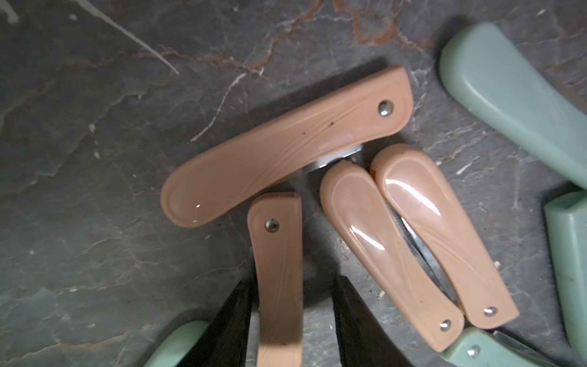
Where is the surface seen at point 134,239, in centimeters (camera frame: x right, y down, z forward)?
(-6.8, 2.6, 8.8)

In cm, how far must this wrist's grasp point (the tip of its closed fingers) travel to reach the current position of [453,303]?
7.5

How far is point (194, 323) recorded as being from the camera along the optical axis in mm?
97

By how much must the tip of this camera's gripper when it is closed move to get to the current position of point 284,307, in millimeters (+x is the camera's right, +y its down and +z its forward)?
(-4, 0, -11)

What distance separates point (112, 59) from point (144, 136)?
0.027m

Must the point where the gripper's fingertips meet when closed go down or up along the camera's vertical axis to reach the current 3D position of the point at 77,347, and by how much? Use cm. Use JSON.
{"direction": "down", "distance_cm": 2.7}

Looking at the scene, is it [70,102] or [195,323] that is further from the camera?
[195,323]

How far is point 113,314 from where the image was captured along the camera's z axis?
0.313ft

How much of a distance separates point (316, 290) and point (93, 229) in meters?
0.101

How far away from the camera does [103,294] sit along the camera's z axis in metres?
0.093

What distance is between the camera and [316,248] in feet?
0.304

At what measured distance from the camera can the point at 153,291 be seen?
0.094 meters

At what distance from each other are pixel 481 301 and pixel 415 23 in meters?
0.116

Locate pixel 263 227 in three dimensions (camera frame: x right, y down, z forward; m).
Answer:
(-0.011, 0.018, 0.078)

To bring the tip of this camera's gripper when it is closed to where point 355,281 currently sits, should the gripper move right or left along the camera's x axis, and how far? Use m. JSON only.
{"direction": "right", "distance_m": 0.030}

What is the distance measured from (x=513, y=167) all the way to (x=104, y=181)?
172 millimetres

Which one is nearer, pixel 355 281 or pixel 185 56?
pixel 185 56

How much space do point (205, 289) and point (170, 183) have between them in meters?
0.050

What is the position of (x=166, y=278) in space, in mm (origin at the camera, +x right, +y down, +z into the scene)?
(-57, 43, 93)

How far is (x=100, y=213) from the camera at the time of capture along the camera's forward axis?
0.279ft

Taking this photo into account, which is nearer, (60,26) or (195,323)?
(60,26)

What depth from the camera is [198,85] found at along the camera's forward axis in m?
0.077

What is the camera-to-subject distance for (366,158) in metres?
0.086

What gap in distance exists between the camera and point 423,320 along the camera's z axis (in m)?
0.093
